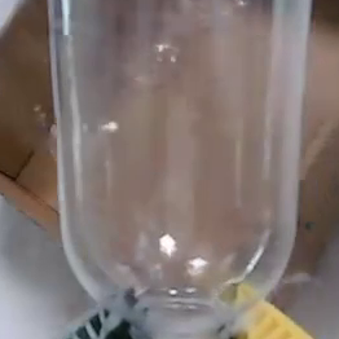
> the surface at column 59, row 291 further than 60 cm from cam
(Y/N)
N
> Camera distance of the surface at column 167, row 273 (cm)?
11.7 cm
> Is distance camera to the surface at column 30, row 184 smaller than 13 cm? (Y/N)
N
